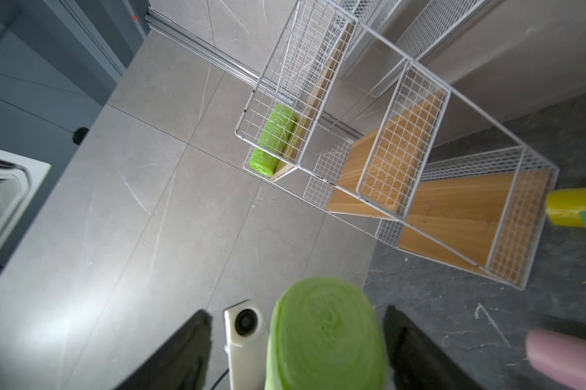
1. Give the horizontal offset in the image from the fingertips to the lime green crinkly plastic roll at (325, 341).
right 8 mm
2. Is the gripper going to be short of the pink roll at (561, 356) even after moving 41 mm in the direction it points?
A. Yes
B. No
A.
3. From the end effector's own viewpoint, up or down to point at the pink roll at (561, 356)?
A. up
B. down
B.
4. Is the pink roll at (561, 356) right of the gripper or left of it?
A. right
B. left
A.
